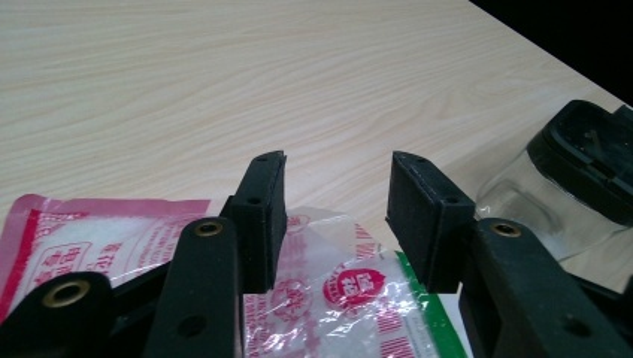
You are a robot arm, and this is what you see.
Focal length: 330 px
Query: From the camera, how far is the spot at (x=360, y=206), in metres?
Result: Around 0.240 metres.
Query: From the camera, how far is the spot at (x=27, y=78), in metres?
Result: Around 0.246 metres.
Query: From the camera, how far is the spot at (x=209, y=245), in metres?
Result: Around 0.068 metres.
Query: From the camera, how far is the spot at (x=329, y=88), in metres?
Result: Around 0.317 metres.
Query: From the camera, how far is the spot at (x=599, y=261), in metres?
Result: Around 0.255 metres.
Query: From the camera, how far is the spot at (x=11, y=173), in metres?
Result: Around 0.198 metres.
